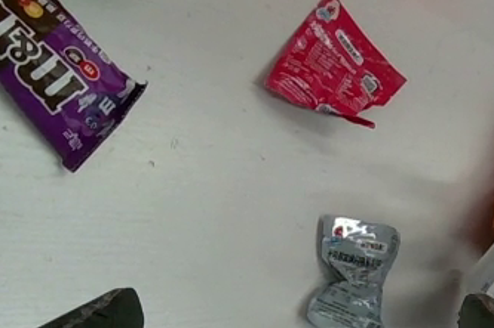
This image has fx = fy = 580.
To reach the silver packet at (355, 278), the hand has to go right.
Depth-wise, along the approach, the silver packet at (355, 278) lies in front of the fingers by 6.7 inches.
